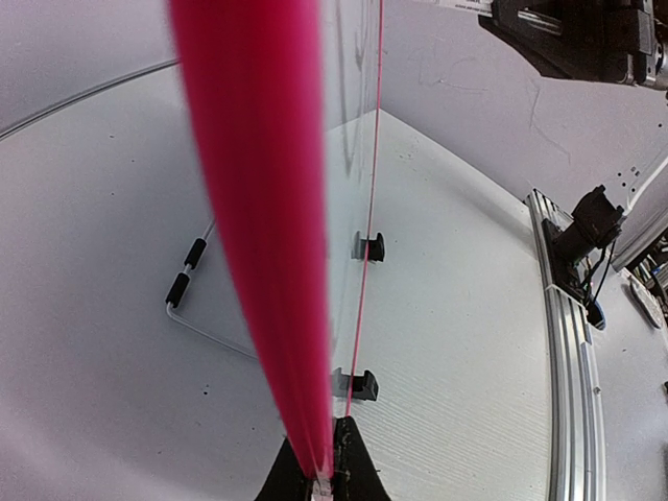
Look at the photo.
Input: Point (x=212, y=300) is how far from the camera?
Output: roughly 0.273 metres
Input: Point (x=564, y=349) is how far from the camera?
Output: roughly 0.386 metres
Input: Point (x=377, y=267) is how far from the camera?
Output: roughly 0.368 metres
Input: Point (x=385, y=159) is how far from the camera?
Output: roughly 0.538 metres
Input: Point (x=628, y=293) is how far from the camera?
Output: roughly 0.639 metres
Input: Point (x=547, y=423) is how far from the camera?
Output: roughly 0.307 metres
